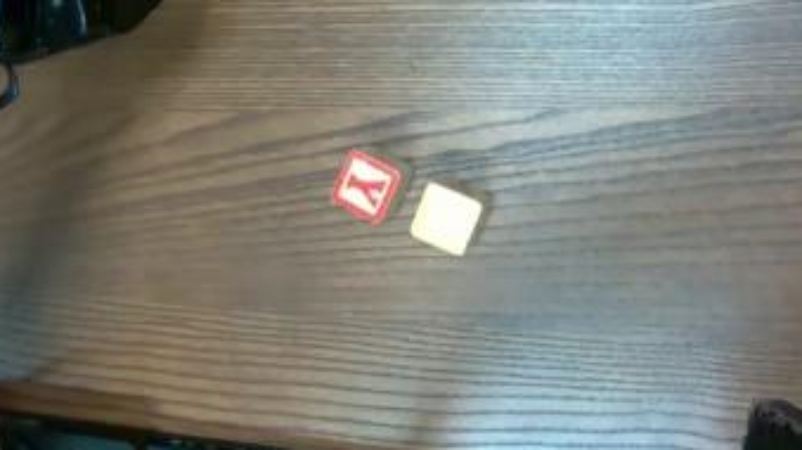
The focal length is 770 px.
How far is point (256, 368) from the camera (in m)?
0.469
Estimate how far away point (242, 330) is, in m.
0.469
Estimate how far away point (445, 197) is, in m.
0.392
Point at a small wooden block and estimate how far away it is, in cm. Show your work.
Position in the image: (448, 219)
Edges: (418, 206), (477, 231)
Size in the image = sqrt((477 - 418)^2 + (231 - 206)^2) = 64 px
True size: about 3.2 cm
Distance = focal length * true size / size in the image = 770 * 3.2 / 64 = 38.5 cm
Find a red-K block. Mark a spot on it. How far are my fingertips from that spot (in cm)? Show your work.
Where the fingertips would meet: at (363, 440), depth: about 9.5 cm
Red-K block: at (367, 183), depth: about 40.2 cm
Forward = object depth - fingertip depth = 40.2 - 9.5 = 30.7 cm
Right of the fingertips: about 0.2 cm
Down from the fingertips: about -2.1 cm
Straight-line distance = sqrt(forward^2 + right^2 + down^2) = sqrt(30.7^2 + 0.2^2 + (-2.1)^2) = 30.8 cm
